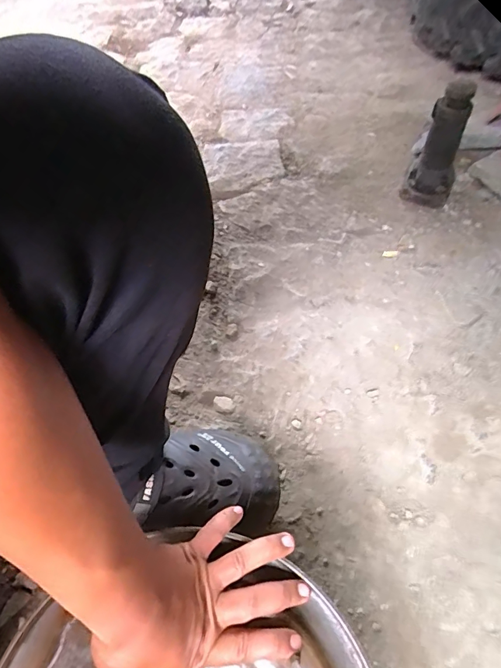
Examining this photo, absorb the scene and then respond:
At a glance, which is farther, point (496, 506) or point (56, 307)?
point (496, 506)

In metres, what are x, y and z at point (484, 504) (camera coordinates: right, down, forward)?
(0.275, 0.201, 0.486)

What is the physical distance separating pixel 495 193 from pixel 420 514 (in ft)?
2.048

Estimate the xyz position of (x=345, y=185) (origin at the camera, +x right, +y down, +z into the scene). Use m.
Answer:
(0.196, -0.304, 0.844)

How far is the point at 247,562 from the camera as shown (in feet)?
1.079

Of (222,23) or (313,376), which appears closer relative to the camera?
(313,376)

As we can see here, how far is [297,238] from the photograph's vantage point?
74.9 centimetres

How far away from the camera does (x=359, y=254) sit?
0.714 meters

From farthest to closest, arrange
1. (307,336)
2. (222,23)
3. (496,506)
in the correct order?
(222,23)
(307,336)
(496,506)

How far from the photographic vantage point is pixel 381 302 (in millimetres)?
660

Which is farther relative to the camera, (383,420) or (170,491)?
(383,420)

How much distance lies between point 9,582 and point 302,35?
1.464 m

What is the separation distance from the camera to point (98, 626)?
0.233 m

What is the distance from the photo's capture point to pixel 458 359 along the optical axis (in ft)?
1.921

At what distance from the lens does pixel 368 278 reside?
684 millimetres

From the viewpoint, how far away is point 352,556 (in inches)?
18.26

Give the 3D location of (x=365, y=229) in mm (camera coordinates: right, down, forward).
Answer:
(207, -189, 745)

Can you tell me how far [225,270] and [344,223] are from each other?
0.243m

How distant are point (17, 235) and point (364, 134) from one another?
928mm

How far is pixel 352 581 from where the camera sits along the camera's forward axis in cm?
44.9

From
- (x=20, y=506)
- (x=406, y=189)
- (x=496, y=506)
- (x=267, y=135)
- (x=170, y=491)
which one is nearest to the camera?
(x=20, y=506)

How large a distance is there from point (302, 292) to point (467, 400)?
0.939ft

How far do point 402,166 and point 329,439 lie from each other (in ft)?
1.915
